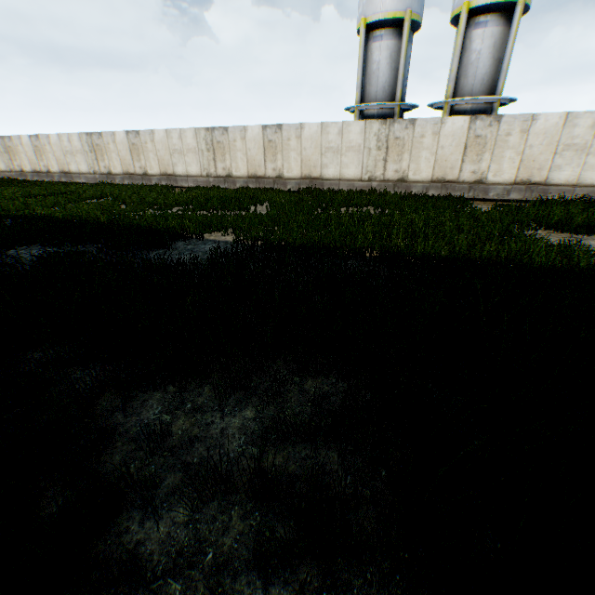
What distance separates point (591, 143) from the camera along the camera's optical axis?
1287 centimetres

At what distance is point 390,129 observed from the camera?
15.4 metres

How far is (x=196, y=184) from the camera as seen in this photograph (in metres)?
21.0

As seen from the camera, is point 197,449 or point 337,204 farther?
point 337,204

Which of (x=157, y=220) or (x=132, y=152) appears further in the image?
(x=132, y=152)

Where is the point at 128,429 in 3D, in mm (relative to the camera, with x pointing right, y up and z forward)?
(-1630, -1279, 2873)

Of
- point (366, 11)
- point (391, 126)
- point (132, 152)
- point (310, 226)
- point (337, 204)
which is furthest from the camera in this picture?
point (132, 152)

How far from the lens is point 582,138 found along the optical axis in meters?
12.9

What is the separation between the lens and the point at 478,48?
57.0 feet

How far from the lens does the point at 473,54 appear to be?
17.6 meters

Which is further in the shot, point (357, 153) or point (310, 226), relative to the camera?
point (357, 153)

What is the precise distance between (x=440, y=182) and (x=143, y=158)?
2013cm

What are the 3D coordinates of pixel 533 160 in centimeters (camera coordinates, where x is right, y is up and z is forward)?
(1094, 636, 1380)

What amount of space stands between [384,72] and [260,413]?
23.6 m

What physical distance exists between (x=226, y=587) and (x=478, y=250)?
6.84 m

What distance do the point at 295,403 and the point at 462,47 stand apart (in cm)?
2401

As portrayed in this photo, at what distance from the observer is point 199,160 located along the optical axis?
2014 cm

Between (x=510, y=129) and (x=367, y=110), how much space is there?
10.2 m

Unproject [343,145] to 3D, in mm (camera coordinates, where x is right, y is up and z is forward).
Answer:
(2550, 8422, 16484)

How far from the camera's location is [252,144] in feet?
60.2

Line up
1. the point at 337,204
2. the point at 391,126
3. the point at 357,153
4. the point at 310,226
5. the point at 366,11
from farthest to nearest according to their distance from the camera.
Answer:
the point at 366,11
the point at 357,153
the point at 391,126
the point at 337,204
the point at 310,226

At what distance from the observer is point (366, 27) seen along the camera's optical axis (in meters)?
18.8

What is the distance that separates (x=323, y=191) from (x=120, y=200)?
1046 cm
